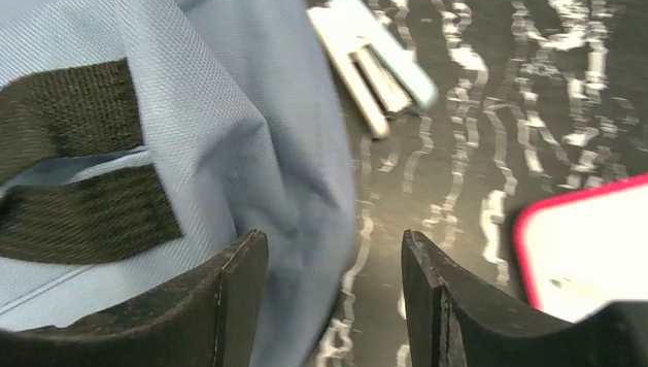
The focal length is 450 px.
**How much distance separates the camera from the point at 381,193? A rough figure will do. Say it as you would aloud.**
thirteen inches

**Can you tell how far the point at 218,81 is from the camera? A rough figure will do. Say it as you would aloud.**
eight inches

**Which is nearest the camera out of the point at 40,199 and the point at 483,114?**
the point at 40,199

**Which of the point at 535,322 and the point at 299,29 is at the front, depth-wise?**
the point at 535,322

